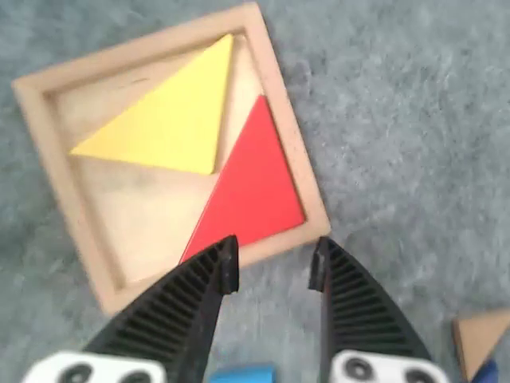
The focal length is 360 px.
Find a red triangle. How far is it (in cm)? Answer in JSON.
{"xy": [251, 187], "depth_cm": 18.7}
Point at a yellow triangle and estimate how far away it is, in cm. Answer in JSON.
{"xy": [162, 116], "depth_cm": 17.8}
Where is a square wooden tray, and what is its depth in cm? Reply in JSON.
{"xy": [283, 88], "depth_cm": 18.6}
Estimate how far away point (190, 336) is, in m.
0.08
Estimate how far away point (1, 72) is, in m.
0.18
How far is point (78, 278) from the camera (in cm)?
18.5
